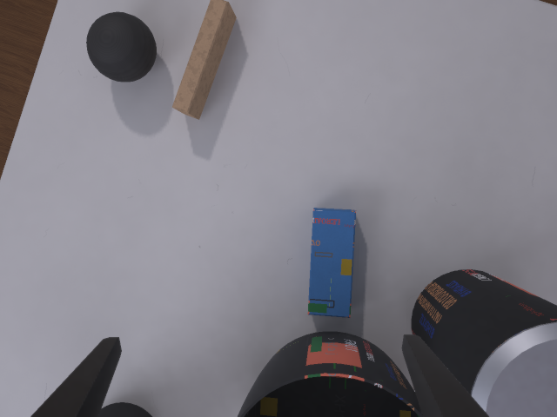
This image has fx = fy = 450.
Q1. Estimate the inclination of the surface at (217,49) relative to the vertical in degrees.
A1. 0

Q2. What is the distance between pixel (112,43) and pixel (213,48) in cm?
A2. 5.6

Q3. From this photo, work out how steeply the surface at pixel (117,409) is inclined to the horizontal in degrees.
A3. 90

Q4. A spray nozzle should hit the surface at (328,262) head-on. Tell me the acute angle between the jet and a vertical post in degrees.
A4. 0

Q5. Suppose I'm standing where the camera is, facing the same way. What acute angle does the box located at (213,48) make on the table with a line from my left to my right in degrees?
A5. 69

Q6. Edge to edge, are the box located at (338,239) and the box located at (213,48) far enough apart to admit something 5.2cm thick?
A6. yes

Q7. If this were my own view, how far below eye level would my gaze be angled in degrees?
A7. 84

